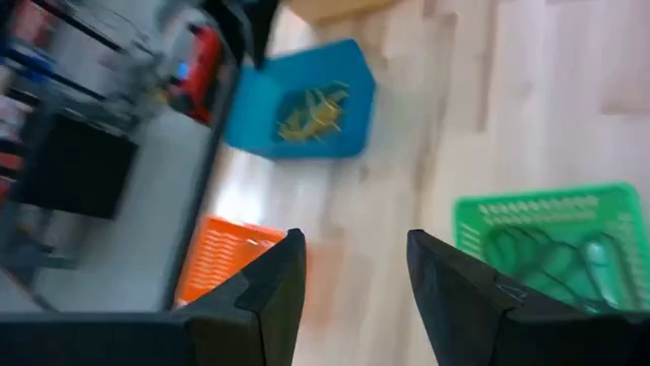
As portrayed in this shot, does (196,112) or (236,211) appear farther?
(196,112)

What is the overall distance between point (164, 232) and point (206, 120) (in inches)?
31.72

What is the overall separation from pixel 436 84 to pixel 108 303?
8.392ft

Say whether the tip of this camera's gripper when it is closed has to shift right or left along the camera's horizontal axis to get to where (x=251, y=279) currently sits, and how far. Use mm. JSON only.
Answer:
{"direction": "left", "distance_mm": 27}

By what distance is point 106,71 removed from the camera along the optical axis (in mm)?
3081

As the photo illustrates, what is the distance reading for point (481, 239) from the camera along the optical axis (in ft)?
0.958

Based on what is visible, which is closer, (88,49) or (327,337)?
(327,337)

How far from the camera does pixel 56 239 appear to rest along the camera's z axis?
289.8cm

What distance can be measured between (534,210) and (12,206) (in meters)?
3.199

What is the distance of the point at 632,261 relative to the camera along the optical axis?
8.27 inches

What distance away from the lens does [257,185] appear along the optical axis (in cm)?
47.7

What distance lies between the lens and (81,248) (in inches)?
101.98

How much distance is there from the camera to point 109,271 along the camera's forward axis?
227.4 cm

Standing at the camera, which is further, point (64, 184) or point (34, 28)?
point (34, 28)

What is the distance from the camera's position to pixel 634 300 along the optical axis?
0.213 m

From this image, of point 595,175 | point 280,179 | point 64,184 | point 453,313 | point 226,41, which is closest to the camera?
point 453,313

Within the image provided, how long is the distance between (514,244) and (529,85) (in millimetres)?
154

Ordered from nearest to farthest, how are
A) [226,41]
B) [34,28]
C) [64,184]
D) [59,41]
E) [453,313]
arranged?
1. [453,313]
2. [226,41]
3. [64,184]
4. [34,28]
5. [59,41]

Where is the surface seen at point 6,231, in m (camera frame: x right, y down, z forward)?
(-2.378, 0.335, 2.413)

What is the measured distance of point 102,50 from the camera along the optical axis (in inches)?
126.51

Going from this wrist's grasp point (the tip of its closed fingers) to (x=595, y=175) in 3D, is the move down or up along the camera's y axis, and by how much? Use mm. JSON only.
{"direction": "up", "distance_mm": 28}

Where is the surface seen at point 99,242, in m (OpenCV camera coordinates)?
(-1.732, 0.427, 2.466)

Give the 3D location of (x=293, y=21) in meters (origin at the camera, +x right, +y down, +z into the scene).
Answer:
(-0.058, -0.273, 0.545)

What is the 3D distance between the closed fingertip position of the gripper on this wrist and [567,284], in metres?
0.234

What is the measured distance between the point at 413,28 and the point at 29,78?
3.234 metres

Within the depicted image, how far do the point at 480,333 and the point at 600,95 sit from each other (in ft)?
1.039

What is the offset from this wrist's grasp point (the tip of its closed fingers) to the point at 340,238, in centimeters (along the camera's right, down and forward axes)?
(0.5, 4.1, 26.8)
